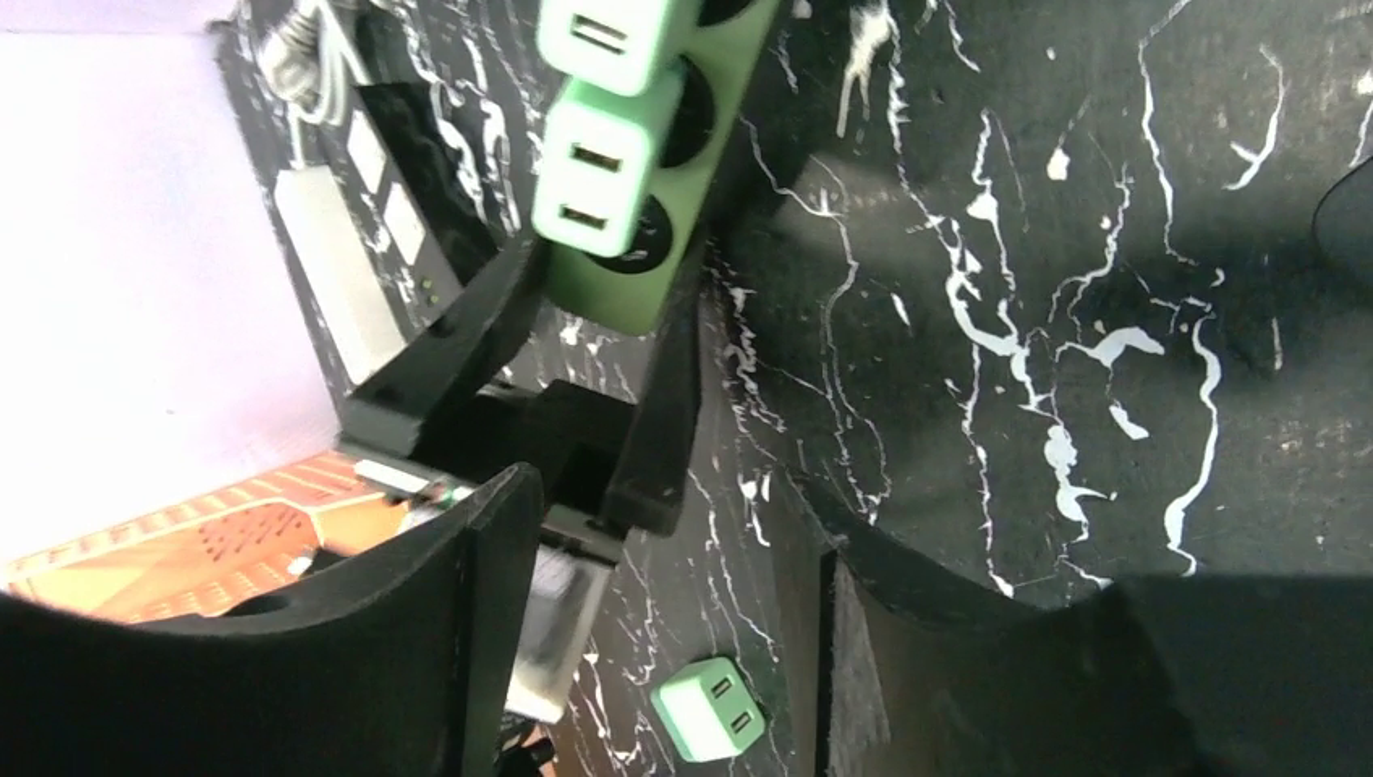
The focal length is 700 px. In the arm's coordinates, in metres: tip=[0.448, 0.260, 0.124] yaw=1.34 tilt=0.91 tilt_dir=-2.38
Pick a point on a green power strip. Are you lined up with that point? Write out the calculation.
Green power strip: at (603, 295)
Where the gripper would land if it went straight down: (918, 352)
Error right in the picture ~ -0.108 m
Error up in the picture ~ 0.003 m
Picture right, in the arm's axes = (cos(yaw), sin(yaw)) = (cos(1.34), sin(1.34)) = (0.229, 0.973)
Picture up, in the arm's axes = (-sin(yaw), cos(yaw)) = (-0.973, 0.229)
Move = error right * picture right + error up * picture up = -0.108 * (0.229, 0.973) + 0.003 * (-0.973, 0.229) = (-0.028, -0.104) m
Target = tip + move = (0.448, 0.260) + (-0.028, -0.104) = (0.420, 0.156) m
Distance to move = sqrt((-0.028)**2 + (-0.104)**2) = 0.108 m
Lined up (within 0.02 m)? 0.108 >= 0.02, so no
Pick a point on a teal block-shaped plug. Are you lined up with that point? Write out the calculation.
Teal block-shaped plug: at (703, 703)
Where the gripper would land if it went straight down: (918, 352)
Error right in the picture ~ -0.068 m
Error up in the picture ~ -0.187 m
Picture right, in the arm's axes = (cos(yaw), sin(yaw)) = (cos(1.34), sin(1.34)) = (0.229, 0.973)
Picture up, in the arm's axes = (-sin(yaw), cos(yaw)) = (-0.973, 0.229)
Move = error right * picture right + error up * picture up = -0.068 * (0.229, 0.973) + (-0.187) * (-0.973, 0.229) = (0.166, -0.109) m
Target = tip + move = (0.448, 0.260) + (0.166, -0.109) = (0.614, 0.151) m
Distance to move = sqrt(0.166**2 + (-0.109)**2) = 0.199 m
Lined up (within 0.02 m)? 0.199 >= 0.02, so no
